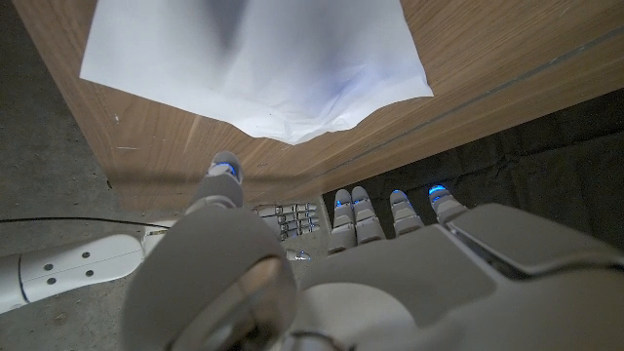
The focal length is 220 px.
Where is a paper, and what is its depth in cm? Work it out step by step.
Position in the image: (285, 67)
Opposite edges: (81, 72), (424, 72)
Span in the image = 424 - 81 = 343 px
Real span ≈ 30.7 cm
Distance from the camera = focal length × real span / span in the image = 220 × 30.7 / 343 = 19.7 cm
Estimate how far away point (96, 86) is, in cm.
19.3
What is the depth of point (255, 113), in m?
0.265
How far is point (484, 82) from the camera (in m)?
0.289
